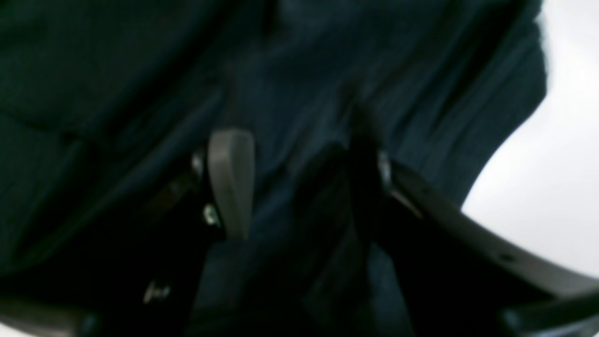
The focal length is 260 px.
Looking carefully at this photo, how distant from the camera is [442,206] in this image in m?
0.068

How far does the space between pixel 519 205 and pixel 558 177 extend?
0.023 meters

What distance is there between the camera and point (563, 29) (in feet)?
0.401

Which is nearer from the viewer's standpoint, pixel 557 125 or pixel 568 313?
pixel 568 313

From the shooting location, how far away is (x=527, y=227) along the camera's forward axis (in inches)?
4.62

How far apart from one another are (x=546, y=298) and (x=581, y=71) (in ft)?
0.462

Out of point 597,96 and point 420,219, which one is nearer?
point 420,219

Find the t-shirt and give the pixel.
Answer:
(327, 70)

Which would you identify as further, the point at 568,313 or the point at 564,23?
the point at 564,23

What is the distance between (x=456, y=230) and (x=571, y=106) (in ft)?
0.395

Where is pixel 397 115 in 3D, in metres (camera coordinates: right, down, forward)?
(0.042, -0.023, 0.111)

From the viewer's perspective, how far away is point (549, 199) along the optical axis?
11.8 cm

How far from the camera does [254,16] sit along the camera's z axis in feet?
0.368

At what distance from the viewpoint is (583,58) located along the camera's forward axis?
121 mm

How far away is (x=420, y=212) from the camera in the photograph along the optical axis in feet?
0.221

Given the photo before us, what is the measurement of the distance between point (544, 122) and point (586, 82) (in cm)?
3.1

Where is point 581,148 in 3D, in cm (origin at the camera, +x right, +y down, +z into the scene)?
(13.3, -1.0, 11.9)

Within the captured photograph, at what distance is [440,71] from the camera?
0.112 meters
